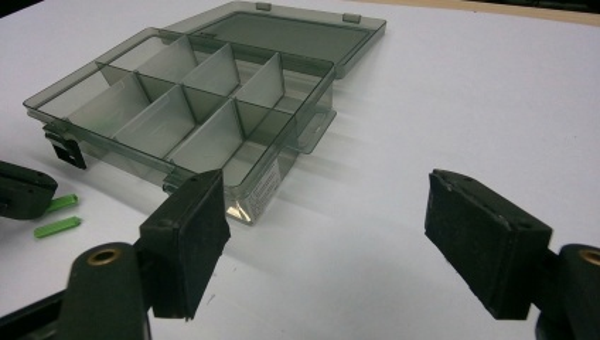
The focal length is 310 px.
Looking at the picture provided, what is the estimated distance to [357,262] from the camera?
170mm

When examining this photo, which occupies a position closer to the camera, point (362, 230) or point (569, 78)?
point (362, 230)

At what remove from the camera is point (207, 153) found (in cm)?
20.2

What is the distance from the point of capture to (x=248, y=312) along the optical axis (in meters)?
0.157

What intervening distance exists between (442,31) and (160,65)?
0.928 feet

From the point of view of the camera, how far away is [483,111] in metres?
0.241

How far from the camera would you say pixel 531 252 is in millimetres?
65

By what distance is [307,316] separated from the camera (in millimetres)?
154

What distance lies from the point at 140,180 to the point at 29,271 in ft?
0.262

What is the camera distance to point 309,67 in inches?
9.47

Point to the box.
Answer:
(204, 92)

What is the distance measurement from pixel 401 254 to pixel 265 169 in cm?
9.0

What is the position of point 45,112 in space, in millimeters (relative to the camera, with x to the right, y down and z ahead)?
(-194, -43, 233)

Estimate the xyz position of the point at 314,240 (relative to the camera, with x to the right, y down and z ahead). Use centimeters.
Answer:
(0.9, 4.1, 18.1)

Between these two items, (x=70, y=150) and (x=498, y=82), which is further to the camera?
(x=498, y=82)

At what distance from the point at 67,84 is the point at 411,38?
1.046ft

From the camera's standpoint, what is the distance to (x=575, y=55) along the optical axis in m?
0.278

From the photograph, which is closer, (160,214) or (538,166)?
(160,214)
